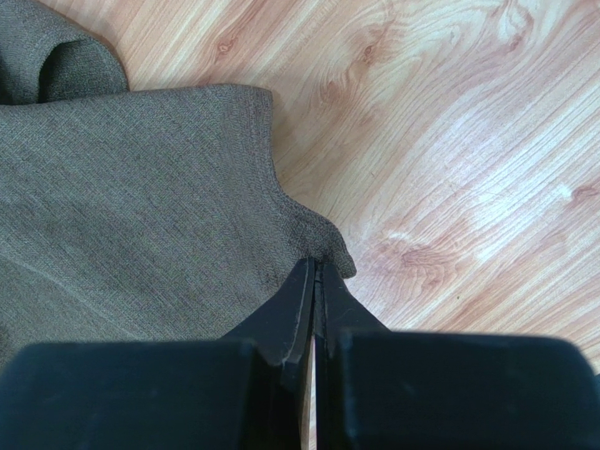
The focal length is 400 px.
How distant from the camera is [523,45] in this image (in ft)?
0.559

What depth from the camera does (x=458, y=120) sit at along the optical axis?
18.5cm

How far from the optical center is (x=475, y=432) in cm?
2.9

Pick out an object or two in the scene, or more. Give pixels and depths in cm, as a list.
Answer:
- napkin (88, 215): 21.8 cm

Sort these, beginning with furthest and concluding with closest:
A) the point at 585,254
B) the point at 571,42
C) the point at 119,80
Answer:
the point at 119,80 > the point at 585,254 > the point at 571,42

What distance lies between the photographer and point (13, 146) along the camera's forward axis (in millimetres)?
205

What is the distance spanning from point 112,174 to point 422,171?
0.517 feet

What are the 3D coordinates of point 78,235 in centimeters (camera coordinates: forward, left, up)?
(22.1, 12.0, -0.6)

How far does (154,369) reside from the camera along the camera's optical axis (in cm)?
3.3

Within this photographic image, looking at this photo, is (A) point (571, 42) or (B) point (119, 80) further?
(B) point (119, 80)

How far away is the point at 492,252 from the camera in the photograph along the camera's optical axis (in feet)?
0.655

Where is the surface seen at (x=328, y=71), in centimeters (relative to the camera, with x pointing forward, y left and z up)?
(19.1, -1.4, 7.3)

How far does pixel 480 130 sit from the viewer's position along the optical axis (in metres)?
0.184

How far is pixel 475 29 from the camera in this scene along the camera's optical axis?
0.173 meters

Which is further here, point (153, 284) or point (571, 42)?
point (153, 284)

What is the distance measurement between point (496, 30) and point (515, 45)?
1.1 cm

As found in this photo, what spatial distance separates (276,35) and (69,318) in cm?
21.9

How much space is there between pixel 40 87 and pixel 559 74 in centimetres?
25.6
